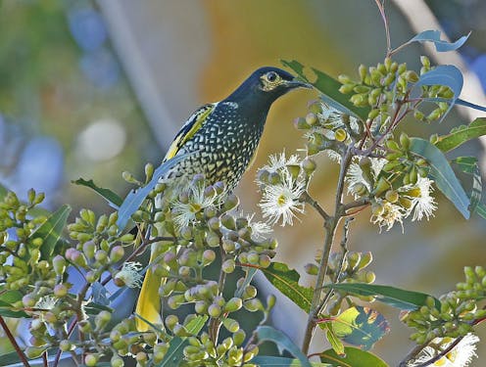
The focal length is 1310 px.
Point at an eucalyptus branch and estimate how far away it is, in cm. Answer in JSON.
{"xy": [327, 250], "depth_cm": 89.2}
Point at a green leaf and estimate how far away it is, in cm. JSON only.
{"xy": [386, 295], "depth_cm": 91.9}
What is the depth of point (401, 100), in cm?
88.7
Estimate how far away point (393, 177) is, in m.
0.93
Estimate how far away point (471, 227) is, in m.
1.33
